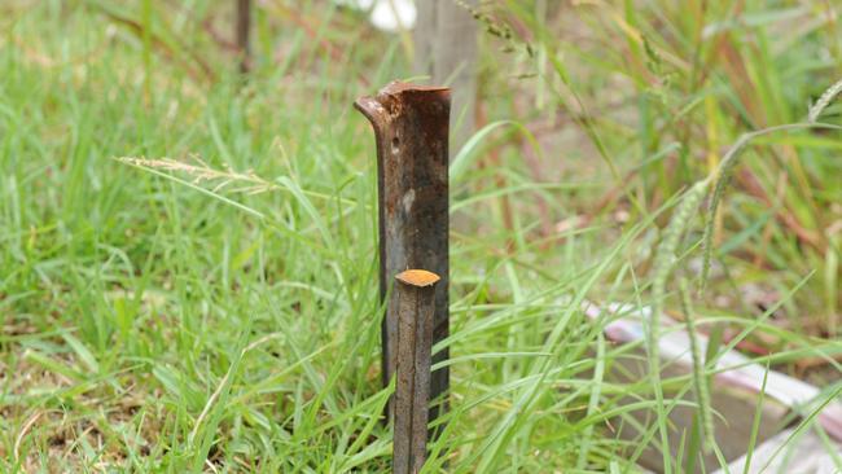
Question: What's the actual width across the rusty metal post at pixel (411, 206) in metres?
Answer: 0.06 m

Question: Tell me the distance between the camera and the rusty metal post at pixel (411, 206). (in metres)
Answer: 1.56 m

